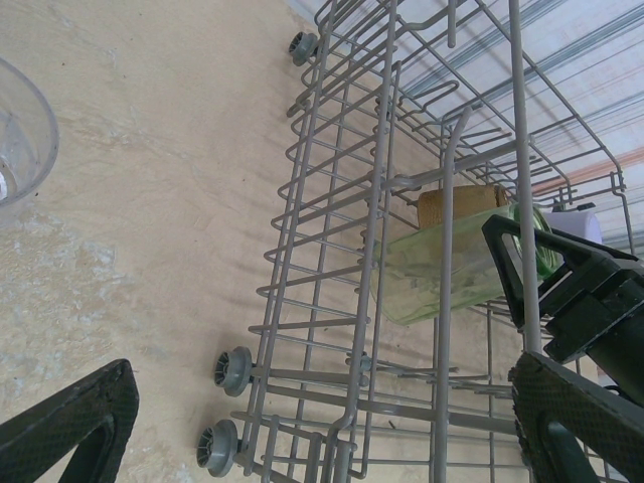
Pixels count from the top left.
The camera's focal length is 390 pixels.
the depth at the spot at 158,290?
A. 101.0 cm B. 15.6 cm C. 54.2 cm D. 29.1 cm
D

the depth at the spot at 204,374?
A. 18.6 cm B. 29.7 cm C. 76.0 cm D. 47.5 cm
B

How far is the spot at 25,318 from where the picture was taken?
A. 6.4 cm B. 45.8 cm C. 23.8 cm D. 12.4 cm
C

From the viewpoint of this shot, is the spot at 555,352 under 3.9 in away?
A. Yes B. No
B

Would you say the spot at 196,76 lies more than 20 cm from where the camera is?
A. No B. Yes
B

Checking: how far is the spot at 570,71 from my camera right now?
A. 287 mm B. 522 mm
B

